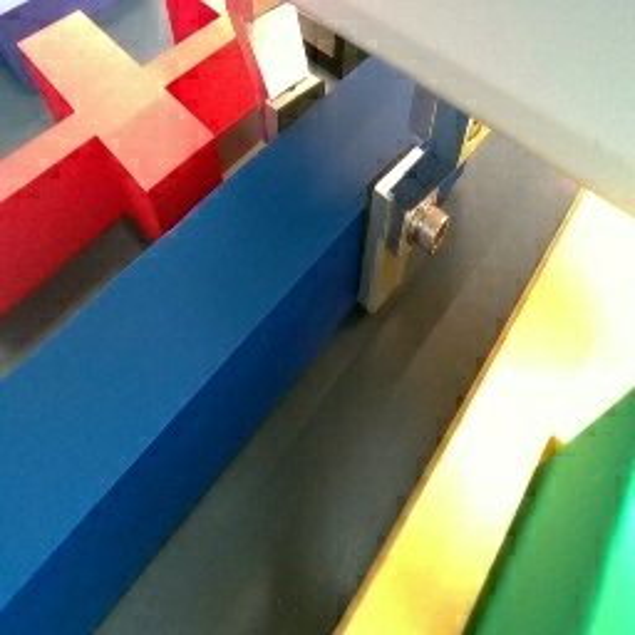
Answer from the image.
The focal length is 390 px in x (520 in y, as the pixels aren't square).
Question: How far apart are point [127, 477] and point [21, 462] in real space, point to point? (in millimetres)
Answer: 24

Question: Depth check: which is nearer the camera, point [204, 385] or point [125, 48]?
Answer: point [204, 385]

Question: How far is point [204, 385] from point [400, 254]? (in millimetres)
Answer: 68

